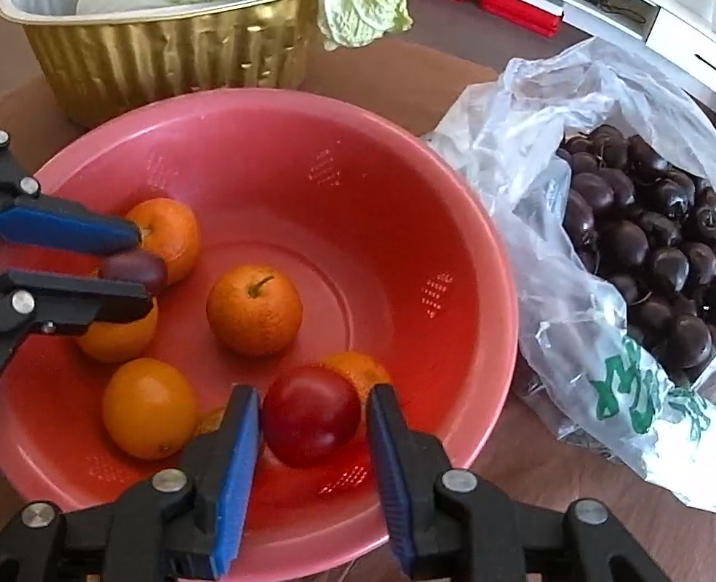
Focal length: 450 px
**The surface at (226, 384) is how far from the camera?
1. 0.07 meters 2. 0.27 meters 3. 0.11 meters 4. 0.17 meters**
4

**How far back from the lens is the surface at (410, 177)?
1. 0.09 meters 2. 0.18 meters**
2

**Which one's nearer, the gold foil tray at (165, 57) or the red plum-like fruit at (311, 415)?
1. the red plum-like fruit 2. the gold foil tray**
1

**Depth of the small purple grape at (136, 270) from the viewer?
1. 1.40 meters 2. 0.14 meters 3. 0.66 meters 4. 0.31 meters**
2

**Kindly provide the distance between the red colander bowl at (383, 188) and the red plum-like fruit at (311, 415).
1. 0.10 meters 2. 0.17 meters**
1

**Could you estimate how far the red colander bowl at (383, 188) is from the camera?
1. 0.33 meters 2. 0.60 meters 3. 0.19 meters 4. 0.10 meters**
3

